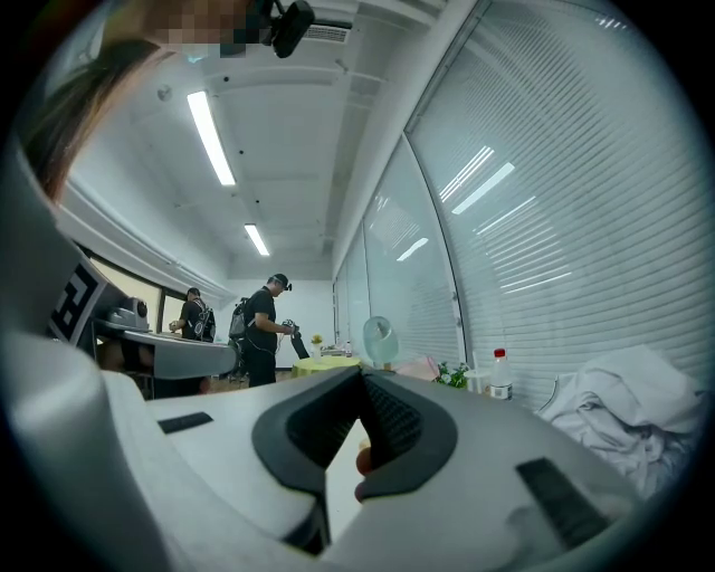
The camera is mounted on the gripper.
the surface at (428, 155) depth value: 79 cm
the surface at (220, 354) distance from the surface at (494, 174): 82 cm
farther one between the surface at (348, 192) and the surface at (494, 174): the surface at (348, 192)
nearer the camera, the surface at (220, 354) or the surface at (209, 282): the surface at (220, 354)
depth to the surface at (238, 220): 301 cm
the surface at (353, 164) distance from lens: 233 cm
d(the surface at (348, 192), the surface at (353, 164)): 50 cm
